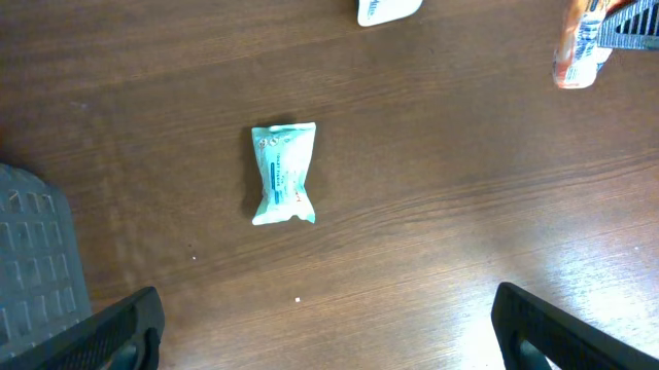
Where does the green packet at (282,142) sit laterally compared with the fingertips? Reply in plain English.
Roughly 5.7 centimetres to the left.
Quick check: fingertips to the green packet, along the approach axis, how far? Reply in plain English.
Still 30.6 centimetres.
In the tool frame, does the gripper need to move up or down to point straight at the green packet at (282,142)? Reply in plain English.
The gripper should go down.
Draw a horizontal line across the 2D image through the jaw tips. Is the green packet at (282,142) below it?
No.
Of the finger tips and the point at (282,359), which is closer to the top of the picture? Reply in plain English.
The finger tips are nearer the top of the picture than the point at (282,359).
